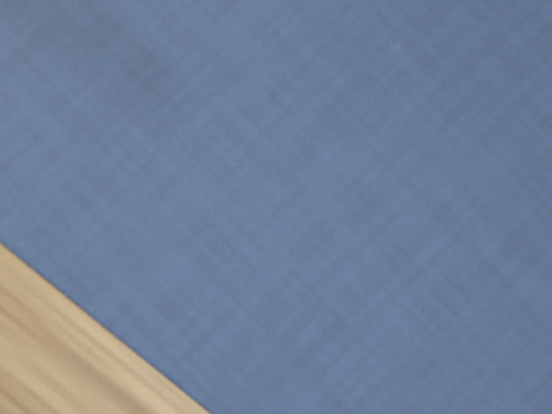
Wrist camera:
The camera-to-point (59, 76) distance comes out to 0.246m.
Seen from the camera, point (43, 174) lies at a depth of 0.239m.
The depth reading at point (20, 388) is 0.223m.
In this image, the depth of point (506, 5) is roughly 0.247m.
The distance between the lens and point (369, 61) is 0.244m.
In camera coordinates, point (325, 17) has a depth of 0.248m.
